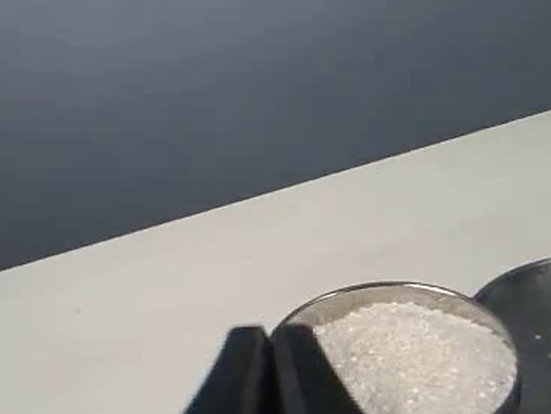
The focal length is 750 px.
The image puts pixel (x=333, y=226) at a depth of 68 centimetres.
The image puts pixel (x=104, y=22) at a depth of 92 centimetres.
The image puts pixel (x=150, y=316) at a depth of 59 centimetres.
The image puts pixel (x=267, y=164) at a depth of 104 centimetres.
The image puts pixel (x=214, y=185) at a depth of 103 centimetres.
The image puts pixel (x=324, y=397) at a depth of 9 centimetres.
